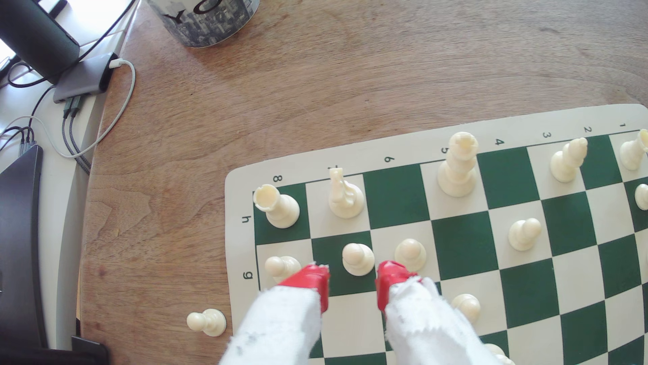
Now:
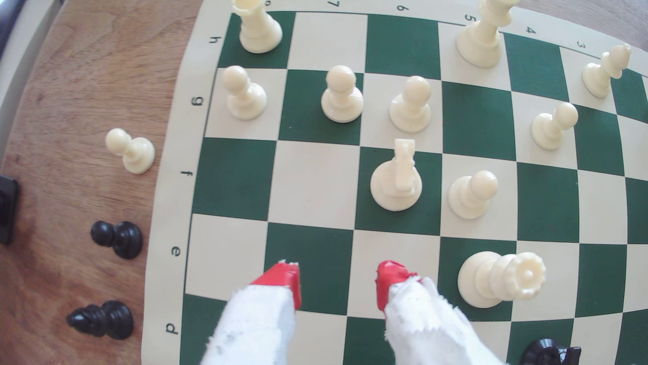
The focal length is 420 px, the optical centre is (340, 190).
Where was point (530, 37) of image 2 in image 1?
[499, 149]
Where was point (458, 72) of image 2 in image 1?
[443, 207]
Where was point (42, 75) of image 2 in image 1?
[95, 252]
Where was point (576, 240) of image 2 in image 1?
[557, 313]
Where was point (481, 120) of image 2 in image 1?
[466, 244]
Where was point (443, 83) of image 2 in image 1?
[433, 222]
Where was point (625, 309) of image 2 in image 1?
[609, 349]
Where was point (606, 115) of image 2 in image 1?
[576, 196]
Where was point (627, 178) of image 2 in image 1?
[599, 246]
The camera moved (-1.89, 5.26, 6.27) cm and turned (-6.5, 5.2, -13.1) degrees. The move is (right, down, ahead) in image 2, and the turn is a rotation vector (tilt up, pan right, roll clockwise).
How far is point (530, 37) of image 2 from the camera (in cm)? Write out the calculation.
Same point in image 1: (499, 149)
Lens distortion: too large to triangulate
Depth by eye ~ 19.7 cm
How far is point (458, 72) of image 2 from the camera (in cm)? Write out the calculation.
Same point in image 1: (443, 207)
Lens distortion: too large to triangulate
Depth by eye ~ 19.3 cm
